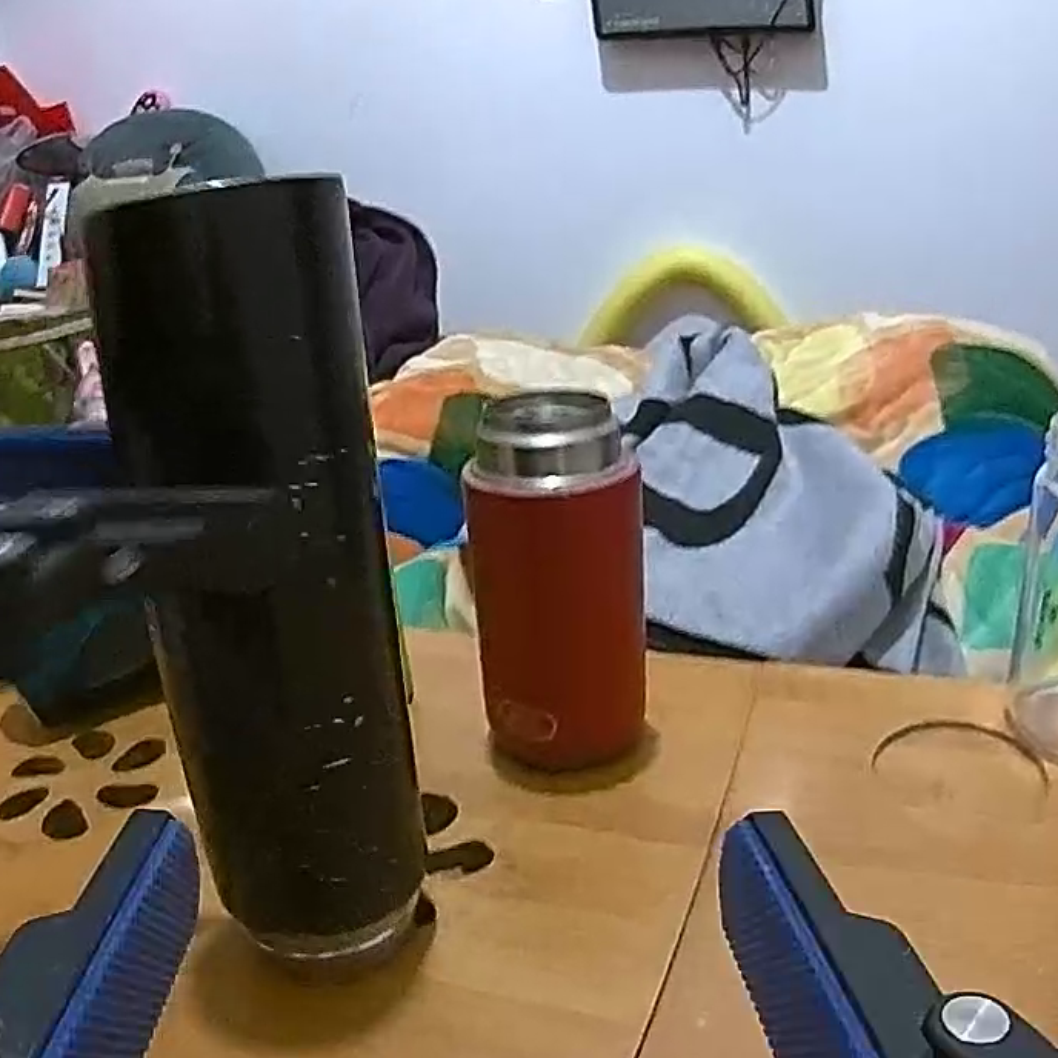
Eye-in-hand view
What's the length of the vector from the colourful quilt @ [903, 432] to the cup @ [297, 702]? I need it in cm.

77.6

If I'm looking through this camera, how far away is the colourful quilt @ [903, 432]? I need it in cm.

81.5

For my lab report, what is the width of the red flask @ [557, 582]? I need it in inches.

2.3

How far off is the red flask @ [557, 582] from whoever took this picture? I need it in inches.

12.0

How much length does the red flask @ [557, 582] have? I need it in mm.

134

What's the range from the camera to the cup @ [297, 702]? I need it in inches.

8.6

